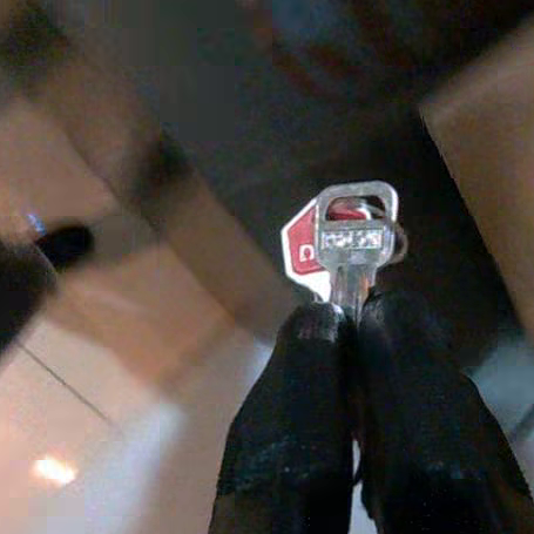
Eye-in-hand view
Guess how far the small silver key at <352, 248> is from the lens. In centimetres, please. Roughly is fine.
11 centimetres
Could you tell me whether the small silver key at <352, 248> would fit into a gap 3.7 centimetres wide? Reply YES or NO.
YES
